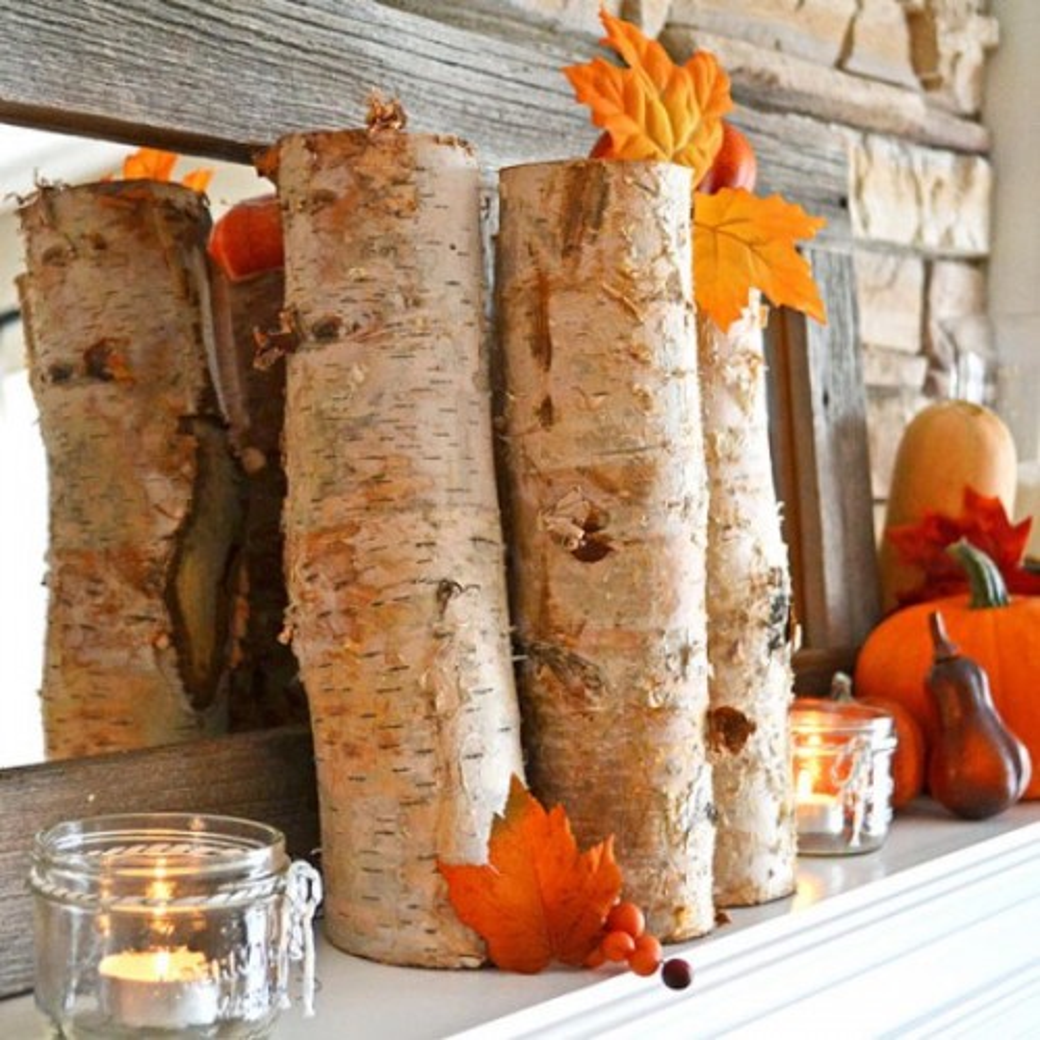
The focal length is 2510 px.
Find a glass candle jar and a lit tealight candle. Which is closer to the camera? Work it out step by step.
Glass candle jar: pixel (841, 774), depth ≈ 107.7 cm
Lit tealight candle: pixel (159, 989), depth ≈ 81.5 cm
Comparison: 81.5 < 107.7
Closer: lit tealight candle
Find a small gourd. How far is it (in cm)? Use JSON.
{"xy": [970, 737], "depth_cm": 113.7}
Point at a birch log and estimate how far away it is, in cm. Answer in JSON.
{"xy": [396, 529], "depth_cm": 90.7}
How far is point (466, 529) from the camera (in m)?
0.921
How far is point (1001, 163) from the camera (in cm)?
153.7
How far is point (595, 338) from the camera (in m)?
0.929
